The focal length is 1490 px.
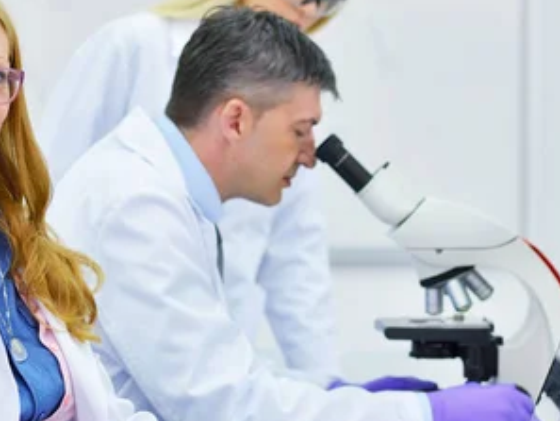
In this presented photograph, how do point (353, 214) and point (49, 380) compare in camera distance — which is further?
point (353, 214)

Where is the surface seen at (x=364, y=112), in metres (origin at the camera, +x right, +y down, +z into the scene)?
(0.22, -0.26, 3.95)

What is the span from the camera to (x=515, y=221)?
3.97 m

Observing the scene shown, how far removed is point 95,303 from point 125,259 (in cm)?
20

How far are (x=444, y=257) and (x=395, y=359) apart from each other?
942 mm

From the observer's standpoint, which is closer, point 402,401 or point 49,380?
point 49,380

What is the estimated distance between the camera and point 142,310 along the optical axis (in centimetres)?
203

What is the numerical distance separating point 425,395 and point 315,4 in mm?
1014

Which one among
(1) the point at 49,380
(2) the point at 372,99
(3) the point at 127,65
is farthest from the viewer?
(2) the point at 372,99

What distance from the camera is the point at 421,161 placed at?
13.0 feet

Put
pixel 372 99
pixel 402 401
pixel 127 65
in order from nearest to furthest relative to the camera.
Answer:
pixel 402 401, pixel 127 65, pixel 372 99

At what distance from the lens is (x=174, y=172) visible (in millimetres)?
2160

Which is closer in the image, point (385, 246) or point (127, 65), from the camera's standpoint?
point (127, 65)

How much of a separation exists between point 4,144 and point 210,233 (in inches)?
19.1

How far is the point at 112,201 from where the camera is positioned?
6.89ft

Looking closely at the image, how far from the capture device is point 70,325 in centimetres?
177

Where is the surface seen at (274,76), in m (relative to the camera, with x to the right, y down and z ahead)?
(-0.01, -0.20, 2.20)

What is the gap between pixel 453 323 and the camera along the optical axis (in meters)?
2.30

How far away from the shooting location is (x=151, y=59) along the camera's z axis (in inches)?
117

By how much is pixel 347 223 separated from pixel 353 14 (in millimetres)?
552

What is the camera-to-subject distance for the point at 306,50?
223cm

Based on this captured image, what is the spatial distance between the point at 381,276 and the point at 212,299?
191cm

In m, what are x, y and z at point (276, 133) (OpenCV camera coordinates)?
(-0.01, -0.11, 2.21)
